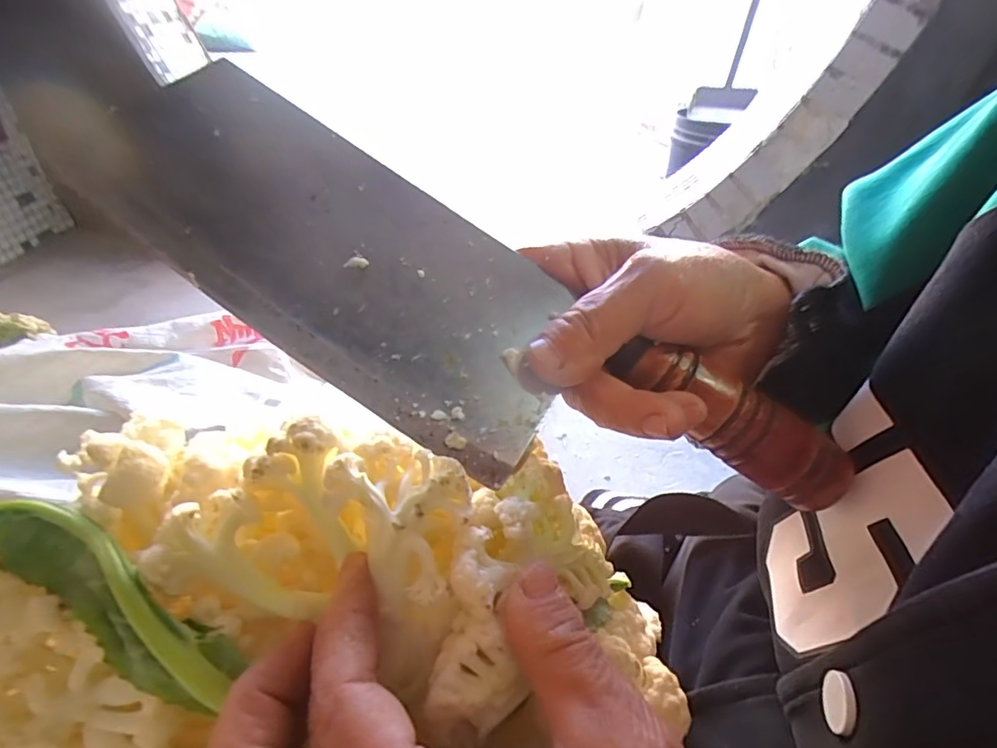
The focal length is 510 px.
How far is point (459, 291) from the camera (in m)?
0.163
